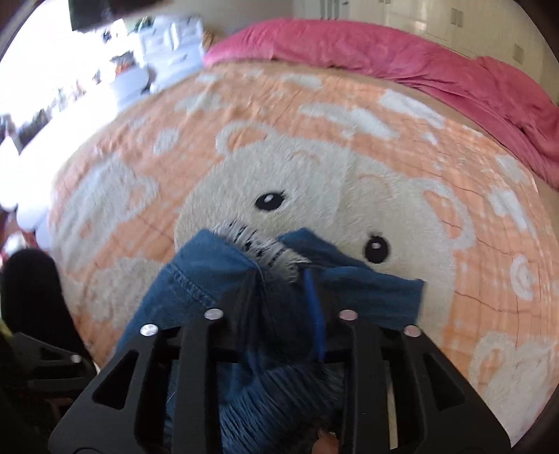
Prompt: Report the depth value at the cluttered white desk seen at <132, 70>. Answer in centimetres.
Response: Roughly 80.9 cm.

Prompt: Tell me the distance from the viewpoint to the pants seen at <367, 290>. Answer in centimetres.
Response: Estimated at 12.8 cm.

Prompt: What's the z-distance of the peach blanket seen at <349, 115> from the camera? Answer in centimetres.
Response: Somewhere near 32.0 cm.

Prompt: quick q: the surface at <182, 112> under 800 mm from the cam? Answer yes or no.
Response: Yes.

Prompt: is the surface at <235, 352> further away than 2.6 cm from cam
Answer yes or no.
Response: Yes.

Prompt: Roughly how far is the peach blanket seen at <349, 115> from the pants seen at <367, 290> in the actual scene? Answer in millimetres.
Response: Just about 303 mm.

